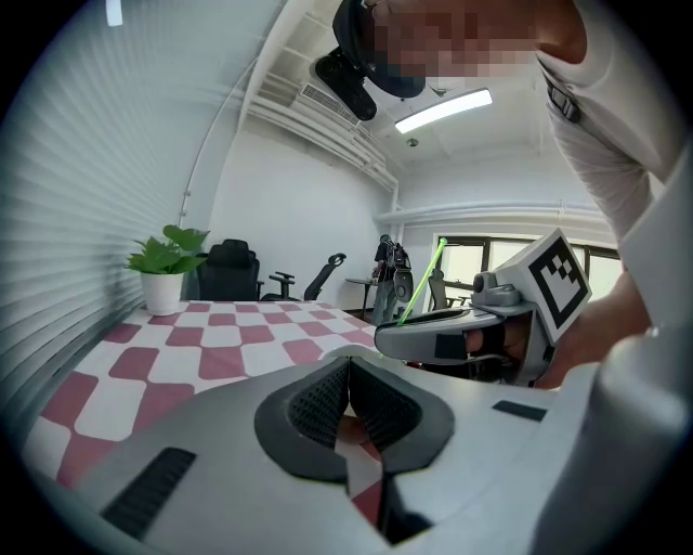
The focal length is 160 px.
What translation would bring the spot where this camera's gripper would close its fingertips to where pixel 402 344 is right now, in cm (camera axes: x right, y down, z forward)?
(3.8, 0.8, 2.3)

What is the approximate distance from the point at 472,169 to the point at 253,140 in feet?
11.154

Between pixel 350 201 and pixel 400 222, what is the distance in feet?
3.751

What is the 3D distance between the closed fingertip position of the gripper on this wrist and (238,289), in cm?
135.8

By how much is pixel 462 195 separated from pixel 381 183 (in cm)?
153.4

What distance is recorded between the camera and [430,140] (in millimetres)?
2188

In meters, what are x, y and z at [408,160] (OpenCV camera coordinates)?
(1.217, -2.362, 2.879)

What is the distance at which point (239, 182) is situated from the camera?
162.8 centimetres

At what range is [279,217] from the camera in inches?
79.88

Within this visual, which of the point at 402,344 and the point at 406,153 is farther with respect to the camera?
the point at 406,153

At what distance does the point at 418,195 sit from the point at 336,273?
2184mm

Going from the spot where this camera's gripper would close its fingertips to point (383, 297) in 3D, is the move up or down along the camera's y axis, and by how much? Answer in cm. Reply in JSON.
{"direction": "down", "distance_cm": 27.4}

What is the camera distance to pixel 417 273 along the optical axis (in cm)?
302.8

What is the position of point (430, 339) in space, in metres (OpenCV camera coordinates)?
(0.065, 0.053, 0.120)

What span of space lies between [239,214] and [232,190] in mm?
315

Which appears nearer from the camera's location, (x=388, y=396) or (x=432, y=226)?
(x=388, y=396)

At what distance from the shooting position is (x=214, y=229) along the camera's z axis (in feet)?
5.065

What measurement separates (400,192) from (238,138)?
9.848ft

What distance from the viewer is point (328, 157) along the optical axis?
2316 millimetres

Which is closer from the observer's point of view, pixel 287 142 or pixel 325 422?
pixel 325 422

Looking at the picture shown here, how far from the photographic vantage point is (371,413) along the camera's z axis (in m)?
0.078

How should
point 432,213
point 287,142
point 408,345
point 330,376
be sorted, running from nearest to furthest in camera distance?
point 330,376, point 408,345, point 287,142, point 432,213

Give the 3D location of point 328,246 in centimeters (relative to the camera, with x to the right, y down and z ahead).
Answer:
(-34.5, -45.2, 258.8)

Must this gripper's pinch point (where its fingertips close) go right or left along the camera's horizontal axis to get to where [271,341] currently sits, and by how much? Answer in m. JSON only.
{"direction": "left", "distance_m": 0.183}

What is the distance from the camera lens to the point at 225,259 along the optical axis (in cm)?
109.0

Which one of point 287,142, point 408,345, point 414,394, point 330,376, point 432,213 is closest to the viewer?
point 414,394

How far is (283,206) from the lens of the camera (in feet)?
6.662
